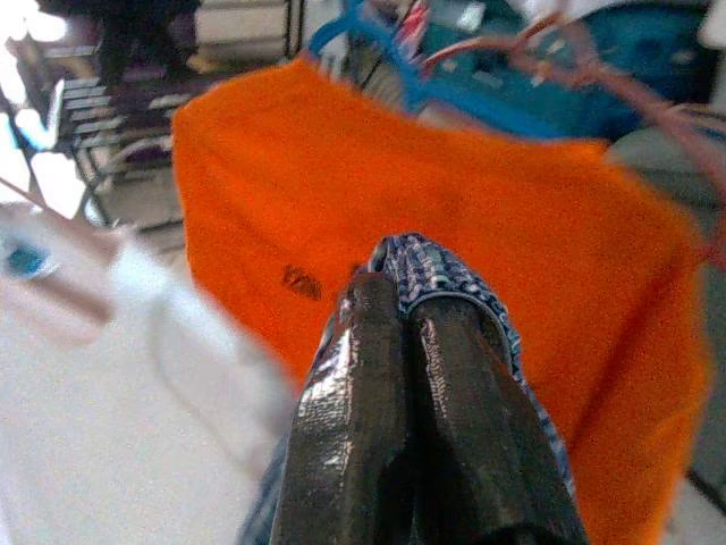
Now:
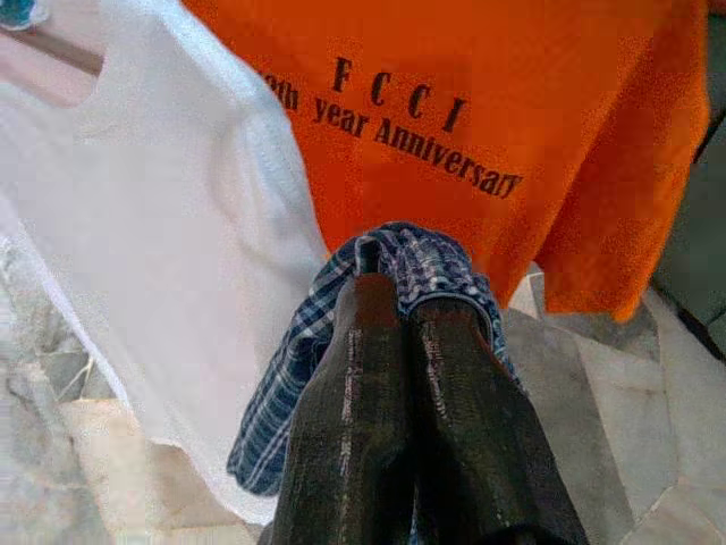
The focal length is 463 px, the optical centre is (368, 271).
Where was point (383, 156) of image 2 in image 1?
hidden
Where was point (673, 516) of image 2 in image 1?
out of view
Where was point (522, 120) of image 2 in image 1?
hidden
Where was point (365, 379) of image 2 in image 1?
on the gripper
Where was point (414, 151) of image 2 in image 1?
hidden
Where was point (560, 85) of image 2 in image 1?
hidden
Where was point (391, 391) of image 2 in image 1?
on the gripper
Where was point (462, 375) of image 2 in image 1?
on the gripper
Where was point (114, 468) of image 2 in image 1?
out of view
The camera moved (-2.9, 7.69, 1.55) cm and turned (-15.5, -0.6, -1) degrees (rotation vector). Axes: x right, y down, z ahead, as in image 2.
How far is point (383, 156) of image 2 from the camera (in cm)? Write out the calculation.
In image 1: hidden, so can't triangulate
Depth ≈ 39.0 cm
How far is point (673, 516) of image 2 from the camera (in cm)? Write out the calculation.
In image 1: out of view, so can't triangulate
Depth ≈ 77.8 cm
